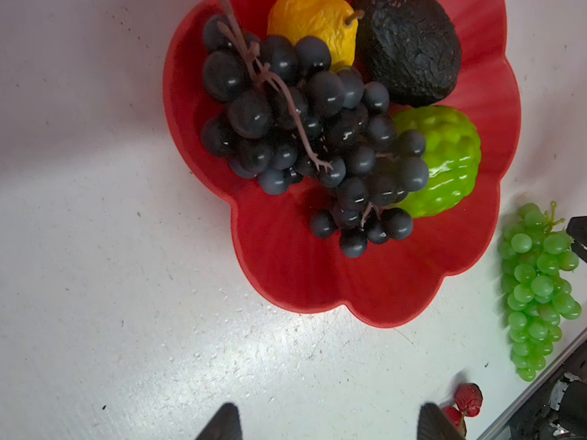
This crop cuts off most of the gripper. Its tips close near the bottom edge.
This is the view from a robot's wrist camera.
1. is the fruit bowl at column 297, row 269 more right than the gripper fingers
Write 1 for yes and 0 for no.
0
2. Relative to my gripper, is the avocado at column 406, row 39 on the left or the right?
right
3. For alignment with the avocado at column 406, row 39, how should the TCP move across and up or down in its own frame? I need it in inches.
right by 1.9; up by 3.8
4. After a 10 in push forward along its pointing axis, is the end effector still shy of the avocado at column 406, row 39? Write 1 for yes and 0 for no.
0
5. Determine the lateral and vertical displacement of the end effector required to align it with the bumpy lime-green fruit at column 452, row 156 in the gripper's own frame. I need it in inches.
right by 3.1; up by 1.5
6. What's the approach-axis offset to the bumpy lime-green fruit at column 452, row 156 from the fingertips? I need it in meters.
0.139
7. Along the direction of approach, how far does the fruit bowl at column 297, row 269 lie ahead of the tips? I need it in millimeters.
112
